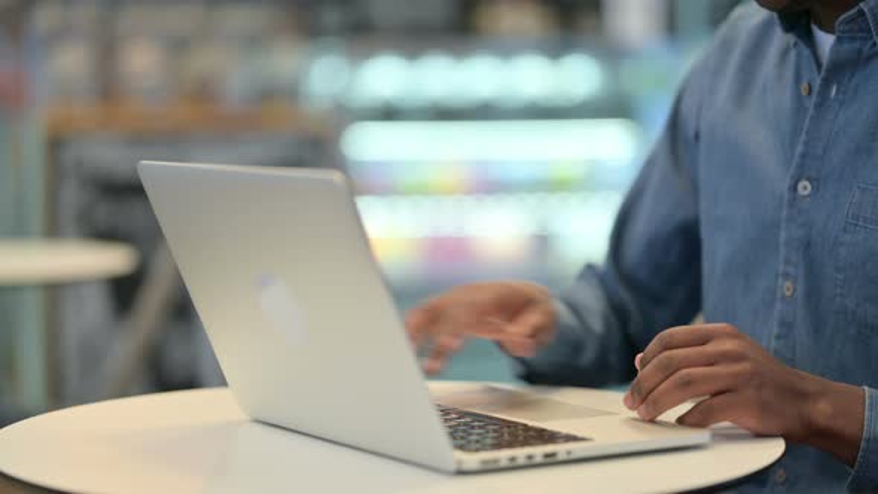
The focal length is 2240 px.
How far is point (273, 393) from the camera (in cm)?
182.4
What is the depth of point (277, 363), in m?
1.788
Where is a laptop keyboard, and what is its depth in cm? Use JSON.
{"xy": [496, 432], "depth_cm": 174.1}
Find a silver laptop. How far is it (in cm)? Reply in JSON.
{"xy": [344, 328], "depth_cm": 165.2}
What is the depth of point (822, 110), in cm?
211.8
